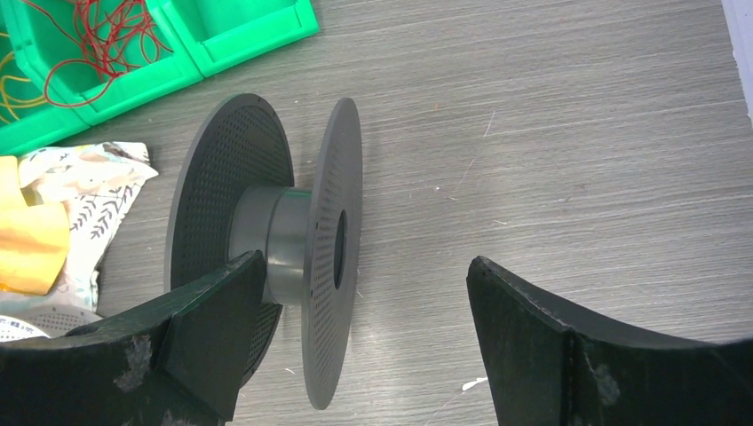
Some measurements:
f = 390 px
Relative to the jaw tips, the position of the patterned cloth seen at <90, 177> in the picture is higher.
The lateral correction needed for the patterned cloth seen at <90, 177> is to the left.
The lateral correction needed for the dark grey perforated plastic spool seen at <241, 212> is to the left.
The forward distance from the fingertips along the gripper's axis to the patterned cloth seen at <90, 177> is 194 millimetres.
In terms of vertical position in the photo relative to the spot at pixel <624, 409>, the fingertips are further up.
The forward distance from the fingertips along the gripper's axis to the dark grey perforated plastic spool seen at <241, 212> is 68 millimetres.
